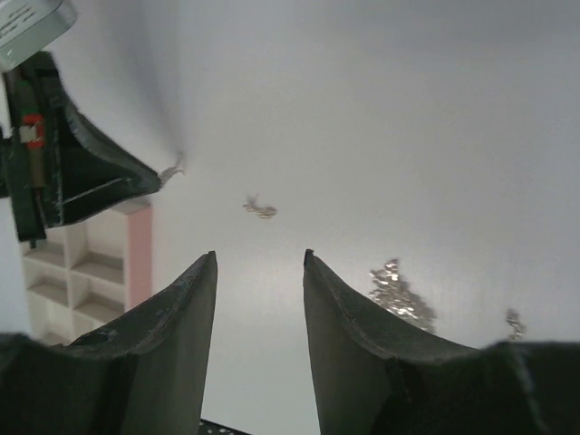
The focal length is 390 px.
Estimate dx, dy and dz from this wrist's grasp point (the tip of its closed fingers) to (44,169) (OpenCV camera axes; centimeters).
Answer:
(-12.1, -4.3, 5.3)

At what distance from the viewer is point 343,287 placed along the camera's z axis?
10.8 centimetres

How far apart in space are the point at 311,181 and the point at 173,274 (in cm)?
17.0

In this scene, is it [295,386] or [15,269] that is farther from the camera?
[15,269]

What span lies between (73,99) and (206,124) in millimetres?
152

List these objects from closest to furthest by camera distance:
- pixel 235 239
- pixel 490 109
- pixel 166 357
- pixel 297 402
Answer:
pixel 166 357 → pixel 490 109 → pixel 235 239 → pixel 297 402

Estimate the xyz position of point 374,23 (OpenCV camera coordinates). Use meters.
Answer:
(0.051, -0.118, 0.239)

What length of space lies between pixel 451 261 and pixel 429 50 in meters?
0.132

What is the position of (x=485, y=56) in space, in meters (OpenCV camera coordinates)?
(0.108, -0.089, 0.223)

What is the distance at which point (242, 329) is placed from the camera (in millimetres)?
350

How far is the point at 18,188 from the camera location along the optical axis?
19.8 cm

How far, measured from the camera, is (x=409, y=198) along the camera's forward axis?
0.856ft

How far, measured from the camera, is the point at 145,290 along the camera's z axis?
0.376 metres

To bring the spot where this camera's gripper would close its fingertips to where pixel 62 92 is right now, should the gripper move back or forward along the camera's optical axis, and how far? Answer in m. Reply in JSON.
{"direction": "forward", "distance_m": 0.043}

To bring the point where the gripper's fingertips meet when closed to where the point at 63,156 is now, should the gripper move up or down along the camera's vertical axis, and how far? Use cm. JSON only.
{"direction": "up", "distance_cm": 5.3}

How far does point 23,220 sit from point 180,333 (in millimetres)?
188

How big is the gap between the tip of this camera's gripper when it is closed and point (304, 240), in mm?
152

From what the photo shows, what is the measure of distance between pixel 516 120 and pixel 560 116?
20 mm

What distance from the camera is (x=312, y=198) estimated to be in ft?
0.944

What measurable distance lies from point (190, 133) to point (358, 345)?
27.7cm

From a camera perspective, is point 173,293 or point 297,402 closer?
point 173,293

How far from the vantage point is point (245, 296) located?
33.8 centimetres

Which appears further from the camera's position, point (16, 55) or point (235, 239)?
point (235, 239)

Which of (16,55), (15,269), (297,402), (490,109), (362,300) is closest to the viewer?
(362,300)

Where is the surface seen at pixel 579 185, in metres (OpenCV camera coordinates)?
(0.158, -0.018, 0.223)

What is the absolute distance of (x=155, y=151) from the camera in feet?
1.092

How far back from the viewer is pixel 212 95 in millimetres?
296
